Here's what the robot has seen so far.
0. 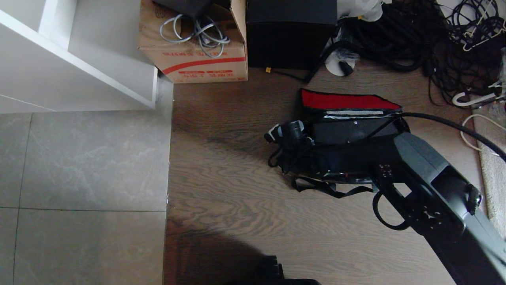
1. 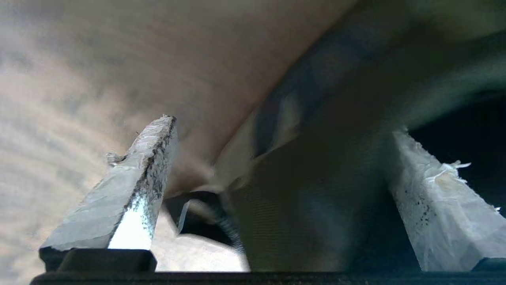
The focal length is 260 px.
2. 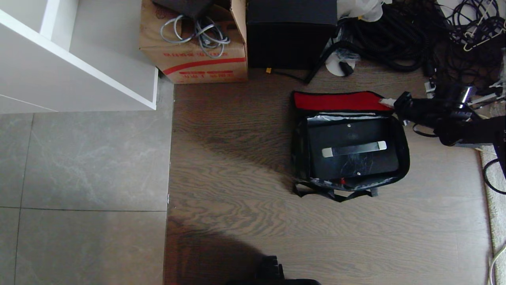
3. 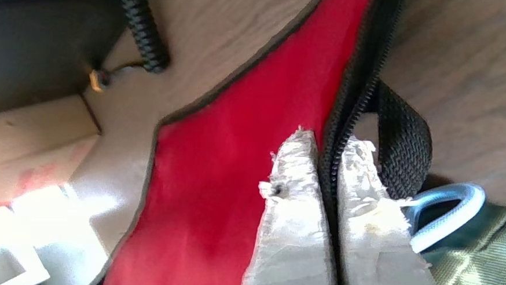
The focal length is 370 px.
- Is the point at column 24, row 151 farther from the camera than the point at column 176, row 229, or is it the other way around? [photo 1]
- The point at column 176, row 229.
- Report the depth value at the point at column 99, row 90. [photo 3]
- 496 millimetres.
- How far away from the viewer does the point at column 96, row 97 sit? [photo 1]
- 161 millimetres.
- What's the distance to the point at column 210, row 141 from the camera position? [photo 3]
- 321 millimetres.
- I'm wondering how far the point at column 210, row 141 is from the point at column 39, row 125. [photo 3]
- 301 millimetres.
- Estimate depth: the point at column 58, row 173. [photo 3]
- 602 millimetres.
